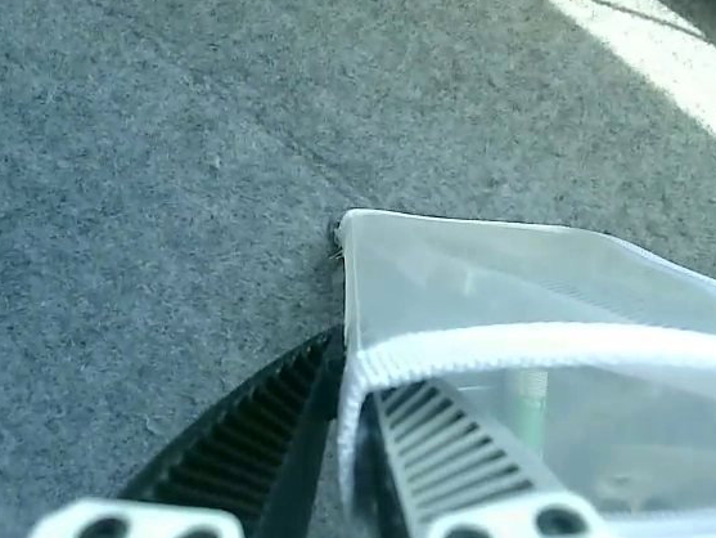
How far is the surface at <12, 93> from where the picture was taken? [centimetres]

About 29.3 cm.

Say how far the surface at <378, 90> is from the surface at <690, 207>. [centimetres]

About 17.8 cm.

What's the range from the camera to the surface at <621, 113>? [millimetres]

About 312 mm.

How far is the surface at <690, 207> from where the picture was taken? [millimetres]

About 310 mm.

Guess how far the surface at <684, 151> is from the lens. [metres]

About 0.313 m.

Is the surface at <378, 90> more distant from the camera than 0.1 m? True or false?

True.

